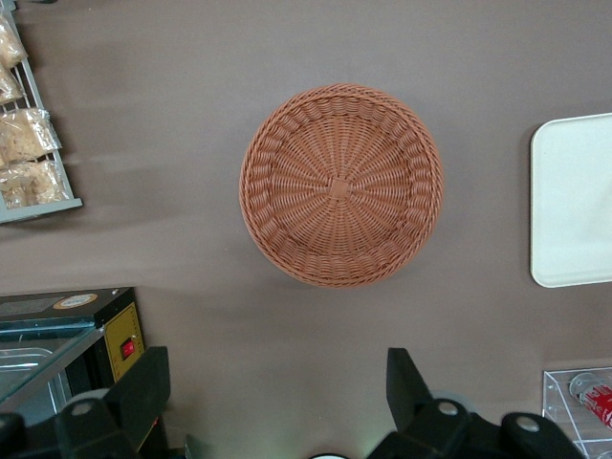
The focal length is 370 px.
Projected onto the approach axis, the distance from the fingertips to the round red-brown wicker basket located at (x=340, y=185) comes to 16.8 in.
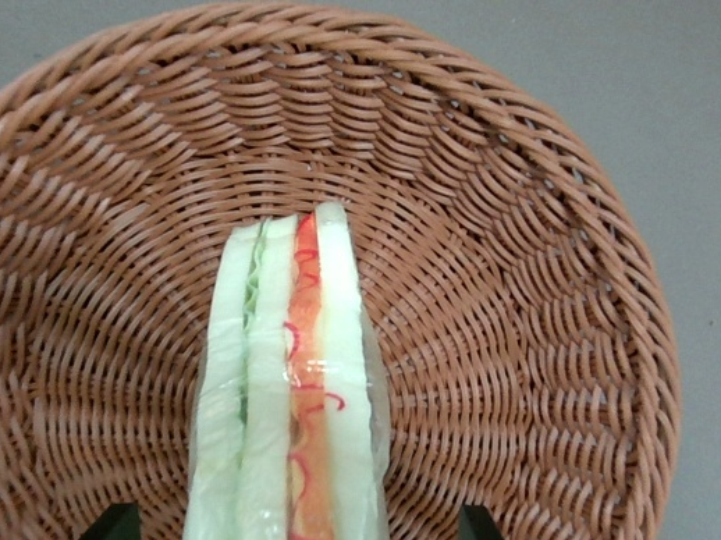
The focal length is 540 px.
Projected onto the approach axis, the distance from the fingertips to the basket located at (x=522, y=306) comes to 3.0 in.
